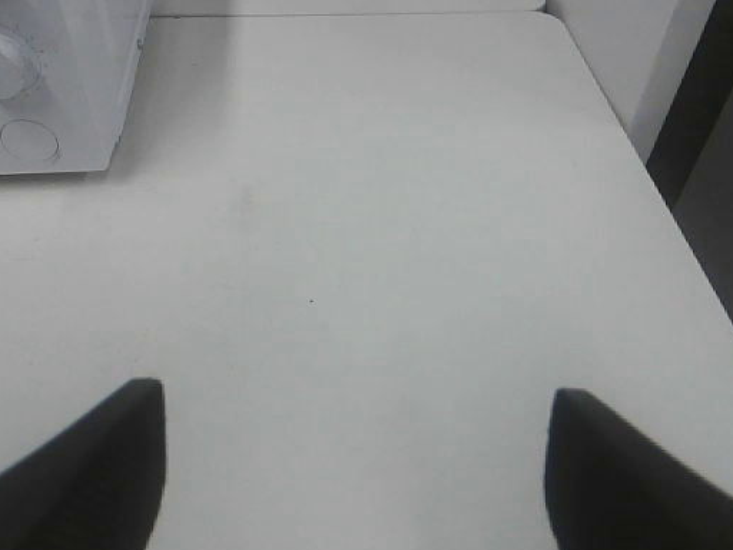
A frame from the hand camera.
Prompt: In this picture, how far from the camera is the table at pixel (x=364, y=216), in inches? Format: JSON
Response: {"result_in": 19.3}

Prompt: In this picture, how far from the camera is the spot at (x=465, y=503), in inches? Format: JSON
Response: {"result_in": 14.1}

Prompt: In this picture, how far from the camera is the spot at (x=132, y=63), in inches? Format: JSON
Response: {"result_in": 21.8}

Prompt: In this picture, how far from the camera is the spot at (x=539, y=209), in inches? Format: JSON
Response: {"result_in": 19.7}

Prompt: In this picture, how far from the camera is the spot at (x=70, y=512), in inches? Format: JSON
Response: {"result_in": 3.2}

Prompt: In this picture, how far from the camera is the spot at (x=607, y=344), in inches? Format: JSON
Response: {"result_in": 16.7}

